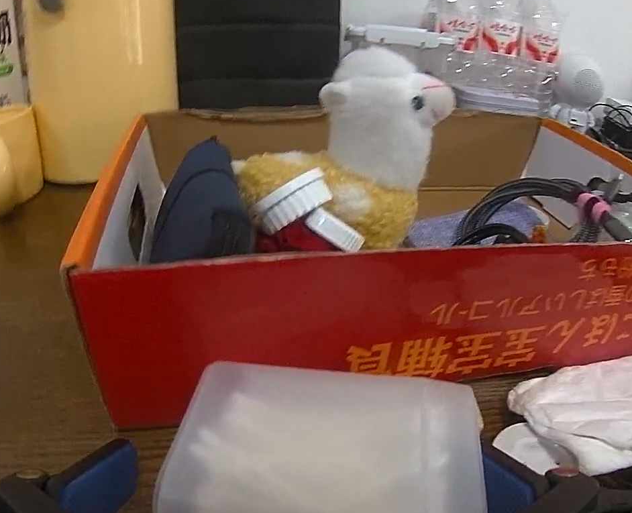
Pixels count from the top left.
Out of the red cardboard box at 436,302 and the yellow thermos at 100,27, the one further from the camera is the yellow thermos.
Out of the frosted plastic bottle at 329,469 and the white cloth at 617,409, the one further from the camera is the white cloth.
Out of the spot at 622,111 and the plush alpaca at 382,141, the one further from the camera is the spot at 622,111.
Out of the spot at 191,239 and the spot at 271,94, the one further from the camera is the spot at 271,94.
